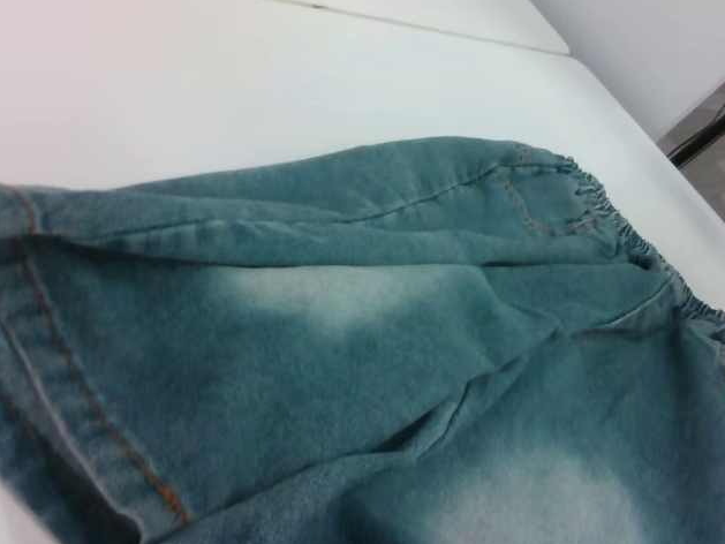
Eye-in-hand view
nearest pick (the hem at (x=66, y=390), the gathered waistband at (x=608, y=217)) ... the hem
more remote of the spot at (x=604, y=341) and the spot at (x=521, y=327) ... the spot at (x=604, y=341)
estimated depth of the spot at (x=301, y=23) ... 50 centimetres
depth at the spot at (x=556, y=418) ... 37 centimetres
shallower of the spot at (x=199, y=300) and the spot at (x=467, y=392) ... the spot at (x=199, y=300)
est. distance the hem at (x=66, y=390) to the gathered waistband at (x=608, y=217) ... 45 centimetres
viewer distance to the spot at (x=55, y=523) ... 21 centimetres
